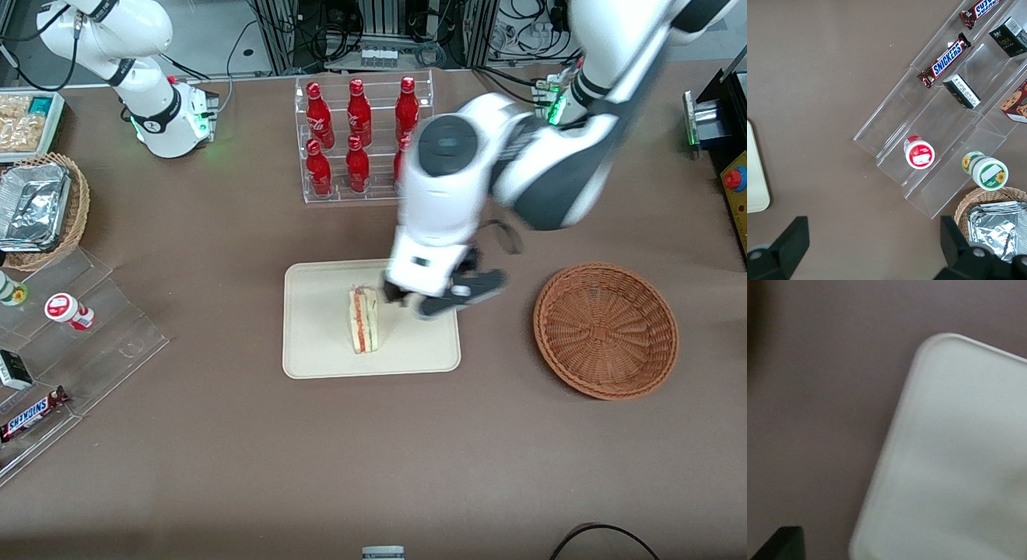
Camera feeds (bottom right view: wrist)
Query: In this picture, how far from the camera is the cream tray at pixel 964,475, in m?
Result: Somewhere near 0.471 meters.
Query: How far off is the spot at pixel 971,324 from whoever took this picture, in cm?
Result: The spot at pixel 971,324 sits about 44.4 centimeters away.
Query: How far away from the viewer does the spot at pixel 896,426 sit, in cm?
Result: About 47.4 centimeters from the camera.
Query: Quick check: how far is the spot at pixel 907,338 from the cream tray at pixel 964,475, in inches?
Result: roughly 5.9 inches
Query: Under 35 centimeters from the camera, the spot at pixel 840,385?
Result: No
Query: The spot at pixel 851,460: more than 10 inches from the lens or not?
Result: Yes
